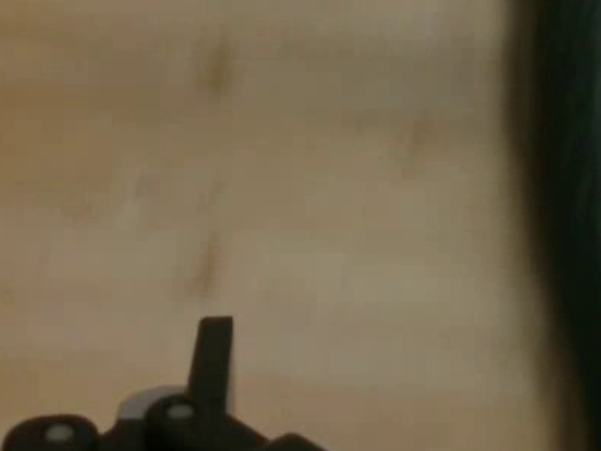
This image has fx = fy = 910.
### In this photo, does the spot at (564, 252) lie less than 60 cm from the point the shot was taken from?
yes

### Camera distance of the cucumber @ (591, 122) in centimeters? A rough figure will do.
about 32 cm

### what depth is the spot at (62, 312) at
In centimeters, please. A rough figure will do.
about 34 cm

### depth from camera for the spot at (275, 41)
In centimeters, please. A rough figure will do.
about 33 cm

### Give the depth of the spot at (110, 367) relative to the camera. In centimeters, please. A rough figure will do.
about 33 cm

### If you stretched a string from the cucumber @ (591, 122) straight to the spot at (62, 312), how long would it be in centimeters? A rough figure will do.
about 20 cm

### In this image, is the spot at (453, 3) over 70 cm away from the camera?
no

